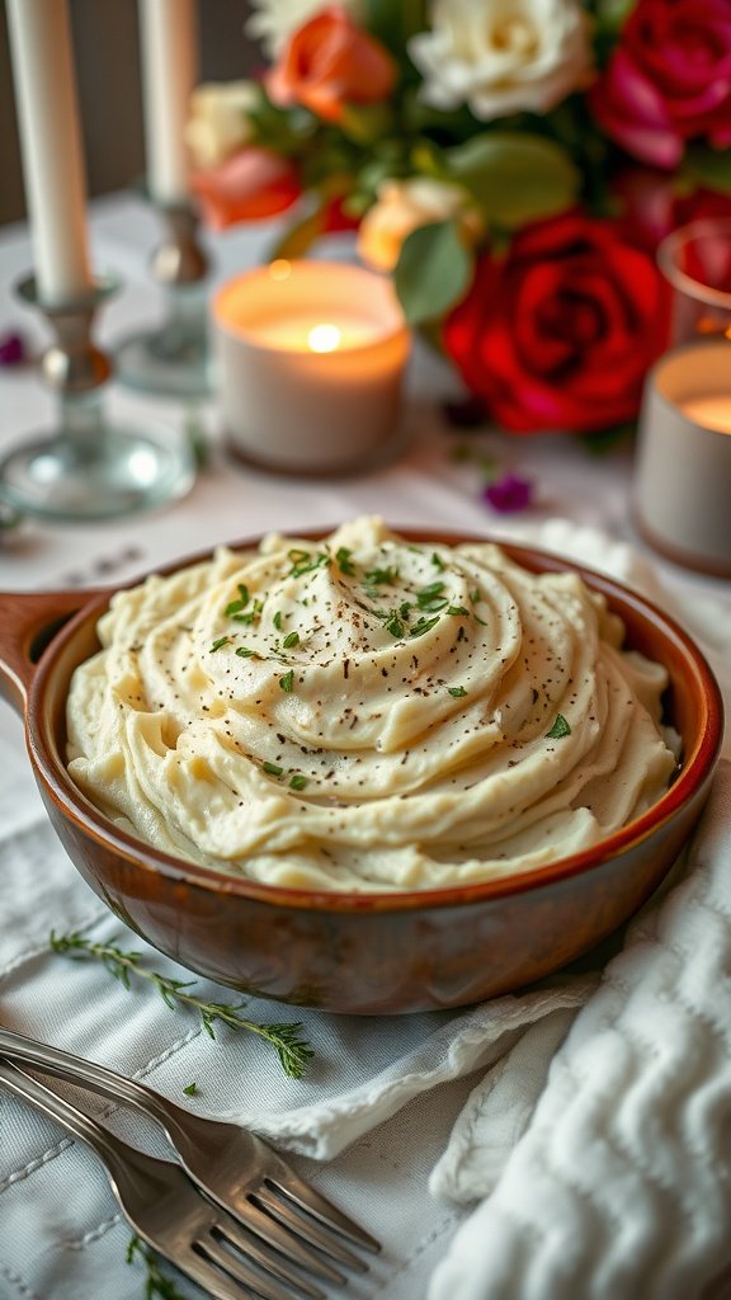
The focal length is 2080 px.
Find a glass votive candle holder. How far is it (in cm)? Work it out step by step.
Position in the image: (309, 366)
Edge pixels: (301, 262), (319, 472)
Apparent span = sqrt((319 - 301)^2 + (472 - 262)^2) = 211 px
Physical span: about 8.2 cm
Depth = focal length * physical span / apparent span = 2080 * 8.2 / 211 = 80.8 cm
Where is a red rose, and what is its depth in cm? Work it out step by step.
Position in the image: (561, 328)
Edge pixels: (487, 406), (636, 248)
Apparent span = sqrt((636 - 487)^2 + (406 - 248)^2) = 217 px
Physical span: about 8.4 cm
Depth = focal length * physical span / apparent span = 2080 * 8.4 / 217 = 80.5 cm
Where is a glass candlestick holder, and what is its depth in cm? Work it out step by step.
Position in the image: (179, 324)
Edge pixels: (164, 394), (188, 207)
Apparent span = sqrt((188 - 164)^2 + (394 - 207)^2) = 189 px
Physical span: about 8.0 cm
Depth = focal length * physical span / apparent span = 2080 * 8.0 / 189 = 88.0 cm
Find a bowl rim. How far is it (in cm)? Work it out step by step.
Position in the image: (383, 899)
Edge pixels: (36, 773), (722, 733)
Apparent span = sqrt((722 - 36)^2 + (773 - 733)^2) = 687 px
Physical span: about 18.0 cm
Depth = focal length * physical span / apparent span = 2080 * 18.0 / 687 = 54.5 cm
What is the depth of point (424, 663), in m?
0.579
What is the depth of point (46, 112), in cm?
75.2
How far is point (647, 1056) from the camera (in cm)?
53.0
